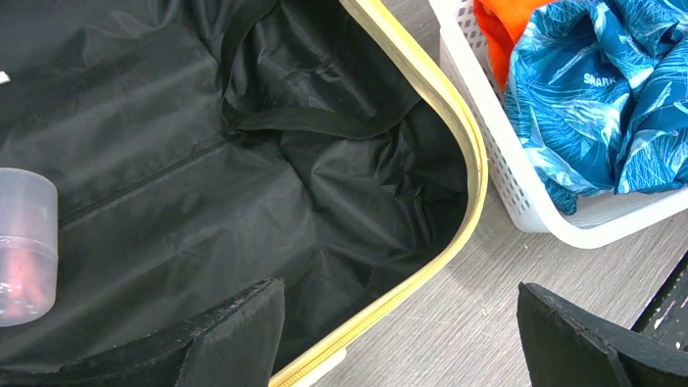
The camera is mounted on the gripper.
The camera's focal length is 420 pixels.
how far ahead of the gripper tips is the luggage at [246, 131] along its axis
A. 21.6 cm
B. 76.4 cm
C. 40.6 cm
A
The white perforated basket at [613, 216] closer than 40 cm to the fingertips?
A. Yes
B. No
A
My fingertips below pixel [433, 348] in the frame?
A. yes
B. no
B
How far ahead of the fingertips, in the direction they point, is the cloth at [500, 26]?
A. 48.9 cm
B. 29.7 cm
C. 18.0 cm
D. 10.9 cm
B
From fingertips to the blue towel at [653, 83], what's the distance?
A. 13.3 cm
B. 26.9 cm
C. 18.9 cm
B
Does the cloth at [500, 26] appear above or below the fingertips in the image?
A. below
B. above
B
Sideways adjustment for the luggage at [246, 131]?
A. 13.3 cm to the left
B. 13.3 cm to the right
A
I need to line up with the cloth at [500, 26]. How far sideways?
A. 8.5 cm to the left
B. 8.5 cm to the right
B
